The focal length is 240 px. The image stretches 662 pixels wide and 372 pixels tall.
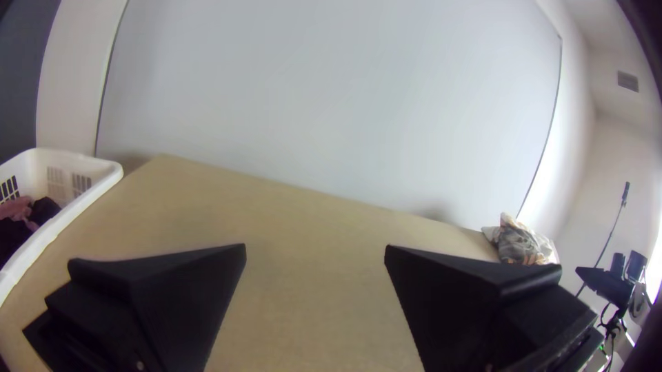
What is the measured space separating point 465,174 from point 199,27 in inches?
40.11

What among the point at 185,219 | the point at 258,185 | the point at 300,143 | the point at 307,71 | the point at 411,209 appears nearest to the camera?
the point at 185,219

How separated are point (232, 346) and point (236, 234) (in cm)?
17.9

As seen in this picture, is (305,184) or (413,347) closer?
(413,347)

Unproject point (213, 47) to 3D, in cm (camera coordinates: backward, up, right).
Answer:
(-52.6, 39.3, -27.8)

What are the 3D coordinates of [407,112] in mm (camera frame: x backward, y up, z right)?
(-662, 239, 286)

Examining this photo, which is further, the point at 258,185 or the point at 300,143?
the point at 300,143

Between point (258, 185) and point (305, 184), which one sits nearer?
point (258, 185)

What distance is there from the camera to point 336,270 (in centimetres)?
32.5

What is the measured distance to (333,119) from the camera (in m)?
0.649

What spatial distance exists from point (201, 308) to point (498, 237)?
85.0cm

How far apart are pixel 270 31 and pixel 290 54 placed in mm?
89

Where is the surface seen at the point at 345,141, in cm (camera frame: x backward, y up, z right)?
(-67.8, 14.2, 8.9)

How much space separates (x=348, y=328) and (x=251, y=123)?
564mm

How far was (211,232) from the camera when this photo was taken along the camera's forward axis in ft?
1.019

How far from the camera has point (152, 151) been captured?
61.5 cm

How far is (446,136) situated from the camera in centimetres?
70.7

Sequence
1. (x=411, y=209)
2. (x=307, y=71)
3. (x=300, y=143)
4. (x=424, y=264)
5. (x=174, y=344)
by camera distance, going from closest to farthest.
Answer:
(x=174, y=344), (x=424, y=264), (x=307, y=71), (x=300, y=143), (x=411, y=209)

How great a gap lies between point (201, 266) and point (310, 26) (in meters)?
0.664

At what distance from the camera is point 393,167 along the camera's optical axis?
0.729m

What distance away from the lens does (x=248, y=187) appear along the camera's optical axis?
0.482m

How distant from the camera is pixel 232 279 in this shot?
92mm

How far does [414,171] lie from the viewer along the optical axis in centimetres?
74.4
